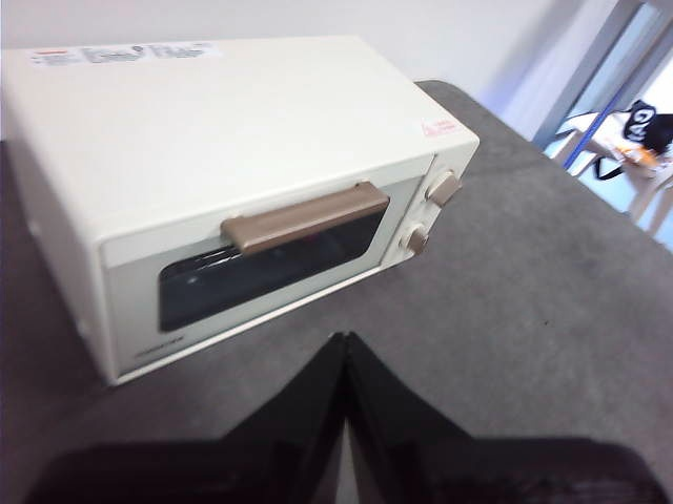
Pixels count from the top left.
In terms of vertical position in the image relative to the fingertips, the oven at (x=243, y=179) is further up.
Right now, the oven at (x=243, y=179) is 24 cm from the gripper tips.
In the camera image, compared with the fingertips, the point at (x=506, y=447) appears lower.
